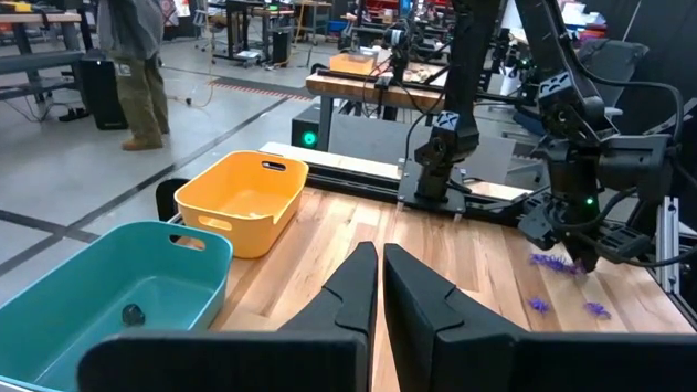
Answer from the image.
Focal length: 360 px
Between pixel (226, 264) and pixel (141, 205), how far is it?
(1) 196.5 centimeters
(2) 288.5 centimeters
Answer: 1
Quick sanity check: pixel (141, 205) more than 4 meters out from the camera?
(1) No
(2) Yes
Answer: 1
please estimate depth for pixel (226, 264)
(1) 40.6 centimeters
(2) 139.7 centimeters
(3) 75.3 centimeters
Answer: 1
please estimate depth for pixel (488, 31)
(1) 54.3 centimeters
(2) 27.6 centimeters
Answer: 1
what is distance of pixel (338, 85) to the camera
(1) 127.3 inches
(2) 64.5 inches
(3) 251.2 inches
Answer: 2
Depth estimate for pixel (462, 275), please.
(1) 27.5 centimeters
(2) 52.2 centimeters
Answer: 2
